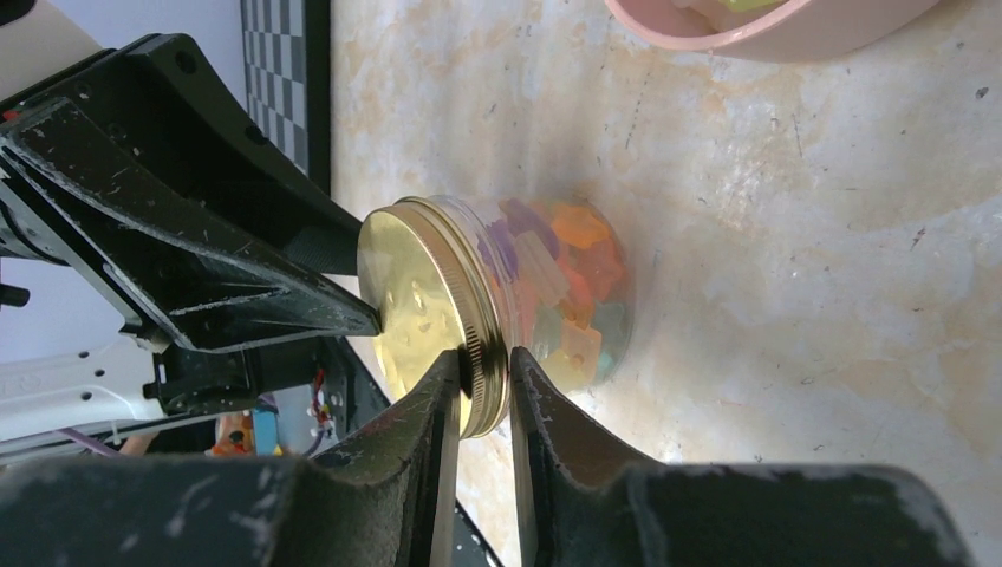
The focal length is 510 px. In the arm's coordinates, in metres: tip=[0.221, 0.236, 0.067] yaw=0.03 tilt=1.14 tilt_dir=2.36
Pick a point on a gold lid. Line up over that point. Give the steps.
Gold lid: pixel (422, 277)
Spot straight below the gripper: (495, 356)
Offset right in the picture ≈ -0.022 m
Offset up in the picture ≈ 0.022 m
Picture right, in the arm's axes = (cos(yaw), sin(yaw)) = (cos(0.03), sin(0.03)) = (1.000, 0.030)
Picture up, in the arm's axes = (-sin(yaw), cos(yaw)) = (-0.030, 1.000)
Move = offset right × picture right + offset up × picture up = -0.022 × (1.000, 0.030) + 0.022 × (-0.030, 1.000) = (-0.023, 0.021) m
Goal = tip + move = (0.221, 0.236) + (-0.023, 0.021) = (0.198, 0.257) m
Distance to move = √((-0.023)² + 0.021²) = 0.031 m
Lined up before moving (within 0.02 m)? 0.031 ≥ 0.02, so no
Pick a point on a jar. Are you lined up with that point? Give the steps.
Jar: pixel (492, 277)
Spot straight below the gripper: (495, 356)
Offset right in the picture ≈ -0.001 m
Offset up in the picture ≈ 0.024 m
Picture right, in the arm's axes = (cos(yaw), sin(yaw)) = (cos(0.03), sin(0.03)) = (1.000, 0.030)
Picture up, in the arm's axes = (-sin(yaw), cos(yaw)) = (-0.030, 1.000)
Move = offset right × picture right + offset up × picture up = -0.001 × (1.000, 0.030) + 0.024 × (-0.030, 1.000) = (-0.002, 0.024) m
Goal = tip + move = (0.221, 0.236) + (-0.002, 0.024) = (0.219, 0.260) m
Distance to move = √((-0.002)² + 0.024²) = 0.024 m
Lined up (within 0.02 m)? 0.024 ≥ 0.02, so no
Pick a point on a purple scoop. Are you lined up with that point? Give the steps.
Purple scoop: pixel (527, 221)
Spot straight below the gripper: (495, 356)
Offset right in the picture ≈ -0.014 m (measured in the arm's xy plane; from this camera angle, the point appears right of the landing spot)
Offset up in the picture ≈ 0.039 m
Picture right, in the arm's axes = (cos(yaw), sin(yaw)) = (cos(0.03), sin(0.03)) = (1.000, 0.030)
Picture up, in the arm's axes = (-sin(yaw), cos(yaw)) = (-0.030, 1.000)
Move = offset right × picture right + offset up × picture up = -0.014 × (1.000, 0.030) + 0.039 × (-0.030, 1.000) = (-0.015, 0.039) m
Goal = tip + move = (0.221, 0.236) + (-0.015, 0.039) = (0.206, 0.275) m
Distance to move = √((-0.015)² + 0.039²) = 0.042 m
Lined up (within 0.02 m)? 0.042 ≥ 0.02, so no
